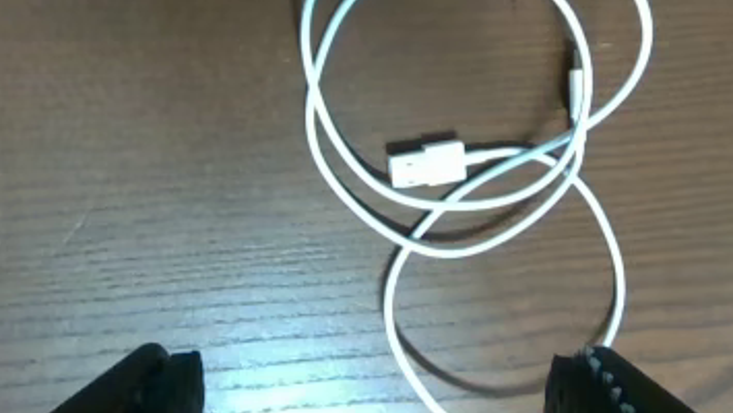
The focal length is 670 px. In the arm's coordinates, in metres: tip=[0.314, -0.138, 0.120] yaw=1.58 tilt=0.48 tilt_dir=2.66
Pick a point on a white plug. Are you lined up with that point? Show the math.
White plug: at (434, 166)
Where the gripper would land: (280, 236)
Offset right in the picture ≈ 0.051 m
Offset up in the picture ≈ 0.023 m
Picture right, in the arm's axes = (cos(yaw), sin(yaw)) = (cos(1.58), sin(1.58)) = (-0.009, 1.000)
Picture up, in the arm's axes = (-sin(yaw), cos(yaw)) = (-1.000, -0.009)
Move = offset right × picture right + offset up × picture up = 0.051 × (-0.009, 1.000) + 0.023 × (-1.000, -0.009) = (-0.023, 0.051) m
Target = tip + move = (0.314, -0.138) + (-0.023, 0.051) = (0.291, -0.087) m
Length of the move = √((-0.023)² + 0.051²) = 0.056 m
Lined up (within 0.02 m)? 0.056 ≥ 0.02, so no
